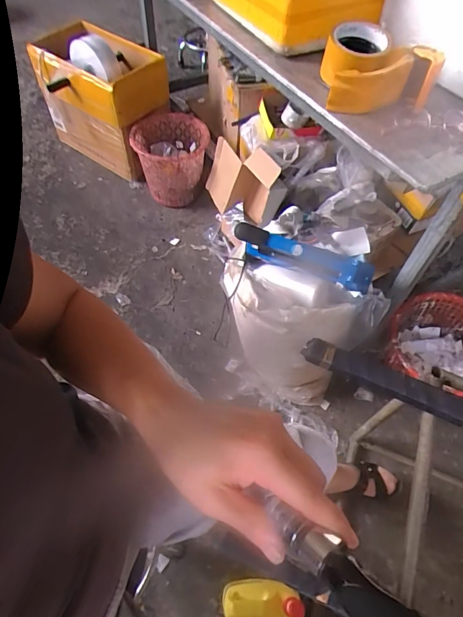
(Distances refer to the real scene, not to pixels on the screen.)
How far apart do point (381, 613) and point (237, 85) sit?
1.396 meters

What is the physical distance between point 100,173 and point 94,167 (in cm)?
5.0

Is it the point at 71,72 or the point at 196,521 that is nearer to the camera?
the point at 196,521

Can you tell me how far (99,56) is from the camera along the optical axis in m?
1.381

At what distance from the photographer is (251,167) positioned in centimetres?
121.2

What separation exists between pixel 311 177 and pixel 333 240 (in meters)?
0.410

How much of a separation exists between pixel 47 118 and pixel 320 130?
51.43 inches

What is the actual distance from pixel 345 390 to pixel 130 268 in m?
0.825

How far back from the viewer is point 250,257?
0.941m

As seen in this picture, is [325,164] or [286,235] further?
[325,164]

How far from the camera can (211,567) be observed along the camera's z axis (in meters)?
0.911

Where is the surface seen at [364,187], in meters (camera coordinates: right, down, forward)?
(0.414, -0.377, 1.223)

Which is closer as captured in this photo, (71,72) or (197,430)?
(197,430)

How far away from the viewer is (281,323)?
32.04 inches

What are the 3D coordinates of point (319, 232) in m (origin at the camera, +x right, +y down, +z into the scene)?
(0.212, -0.184, 0.949)

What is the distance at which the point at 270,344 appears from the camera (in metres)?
0.958

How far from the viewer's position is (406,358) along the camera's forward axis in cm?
102.9

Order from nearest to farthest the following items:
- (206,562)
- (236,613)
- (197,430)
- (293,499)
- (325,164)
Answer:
(293,499) < (197,430) < (236,613) < (206,562) < (325,164)

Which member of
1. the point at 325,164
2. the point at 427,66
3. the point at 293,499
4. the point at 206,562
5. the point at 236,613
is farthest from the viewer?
the point at 325,164

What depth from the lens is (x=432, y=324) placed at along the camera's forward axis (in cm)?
110.5

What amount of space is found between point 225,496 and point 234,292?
67.3 centimetres

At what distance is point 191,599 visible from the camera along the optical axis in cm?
89.5

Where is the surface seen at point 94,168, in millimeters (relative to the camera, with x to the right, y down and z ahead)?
(-577, -589, 1655)
